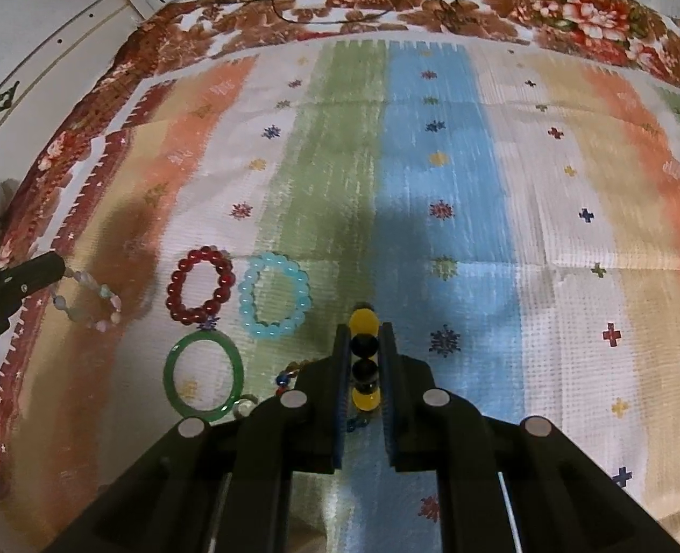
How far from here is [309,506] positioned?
0.614 ft

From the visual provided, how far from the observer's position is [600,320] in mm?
201

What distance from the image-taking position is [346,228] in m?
0.283

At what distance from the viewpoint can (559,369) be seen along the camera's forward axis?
0.195 m

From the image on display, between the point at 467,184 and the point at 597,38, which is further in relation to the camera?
the point at 597,38

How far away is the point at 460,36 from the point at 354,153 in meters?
0.344

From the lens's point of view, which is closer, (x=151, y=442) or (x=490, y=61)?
(x=151, y=442)

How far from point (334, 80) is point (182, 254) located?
0.300 m

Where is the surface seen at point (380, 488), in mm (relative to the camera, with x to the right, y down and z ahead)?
(23, 141, 186)

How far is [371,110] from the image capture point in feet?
1.155

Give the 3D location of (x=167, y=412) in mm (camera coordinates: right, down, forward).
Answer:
(-144, 113, 231)

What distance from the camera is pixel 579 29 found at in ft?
1.323

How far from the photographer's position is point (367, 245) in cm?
27.2

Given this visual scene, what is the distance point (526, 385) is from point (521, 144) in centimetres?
24.7

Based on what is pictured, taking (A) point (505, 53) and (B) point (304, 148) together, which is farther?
(A) point (505, 53)

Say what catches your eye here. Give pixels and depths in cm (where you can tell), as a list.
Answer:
- red bracelet (200, 292)
- striped cloth (553, 209): 25.1 cm
- pale bead bracelet (89, 297)

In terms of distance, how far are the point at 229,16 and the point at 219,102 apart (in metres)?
0.400

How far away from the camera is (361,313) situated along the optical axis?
0.426ft
